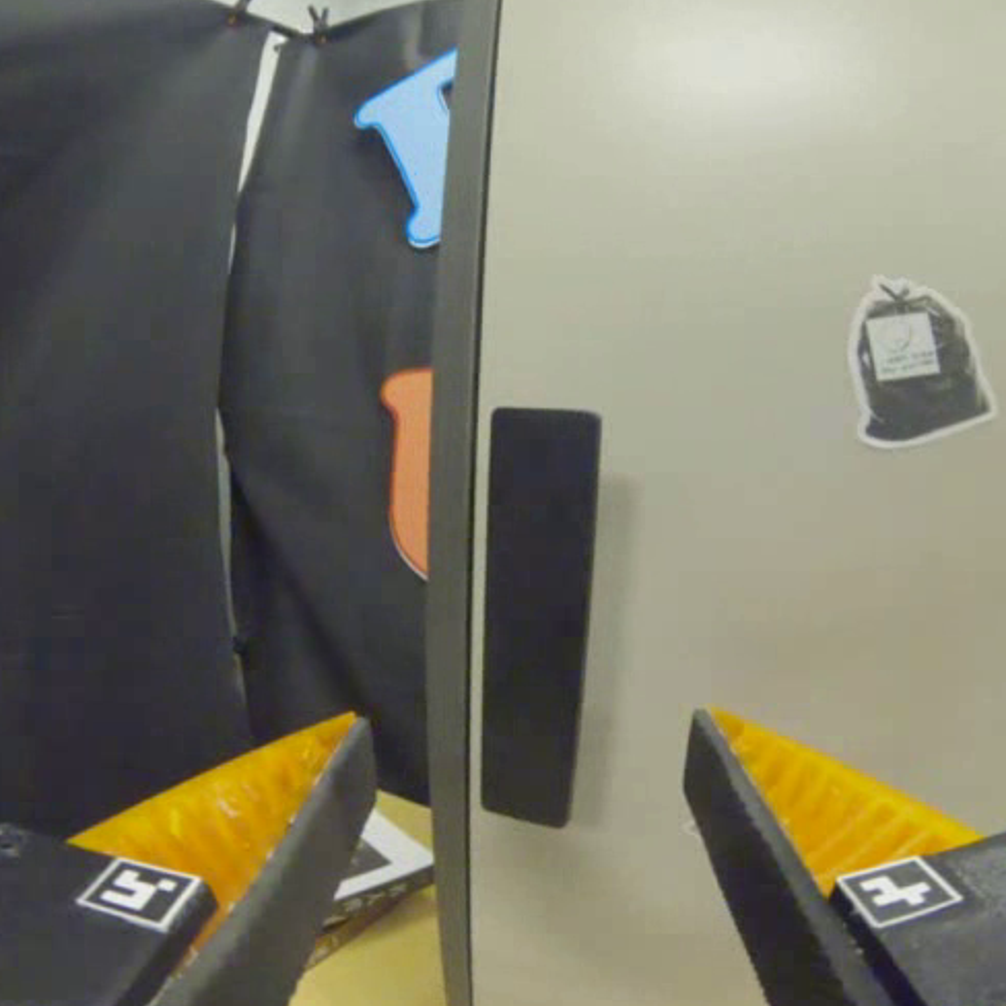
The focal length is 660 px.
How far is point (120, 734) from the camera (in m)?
0.695
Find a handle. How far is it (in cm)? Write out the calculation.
Pixel: (545, 448)
Opposite edges: (484, 613), (585, 619)
Apparent size = √((585 − 484)² + (619 − 613)²) = 101 px
True size ≈ 2.7 cm
Depth = focal length × true size / apparent size = 660 × 2.7 / 101 = 17.6 cm
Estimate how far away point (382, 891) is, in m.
0.490
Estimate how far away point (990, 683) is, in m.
0.152
